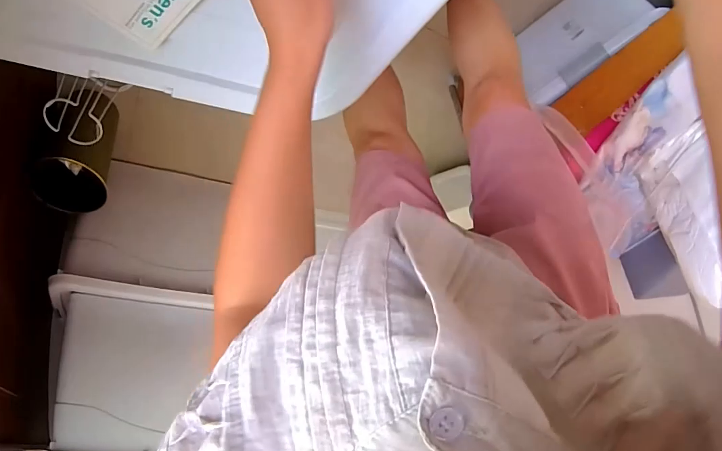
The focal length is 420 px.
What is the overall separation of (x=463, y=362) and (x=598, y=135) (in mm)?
687

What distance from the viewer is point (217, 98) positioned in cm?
45.7

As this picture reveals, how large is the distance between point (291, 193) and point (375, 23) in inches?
8.99

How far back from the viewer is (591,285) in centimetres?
40.2

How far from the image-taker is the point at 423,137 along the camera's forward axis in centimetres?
137.1

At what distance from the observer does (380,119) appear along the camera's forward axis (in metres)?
0.66

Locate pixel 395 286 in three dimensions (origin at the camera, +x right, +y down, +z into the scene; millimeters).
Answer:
(14, 26, 173)

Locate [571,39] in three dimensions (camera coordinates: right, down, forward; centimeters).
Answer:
(46.8, -42.9, 79.2)

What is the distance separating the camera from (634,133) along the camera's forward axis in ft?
2.00

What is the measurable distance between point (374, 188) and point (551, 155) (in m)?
0.25

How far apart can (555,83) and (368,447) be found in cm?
84.8

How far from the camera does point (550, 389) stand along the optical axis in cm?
15.3

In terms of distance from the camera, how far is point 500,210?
0.50 meters

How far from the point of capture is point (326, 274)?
187mm

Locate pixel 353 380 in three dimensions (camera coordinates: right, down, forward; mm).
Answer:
(-4, 56, 145)

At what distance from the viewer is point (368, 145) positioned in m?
0.64
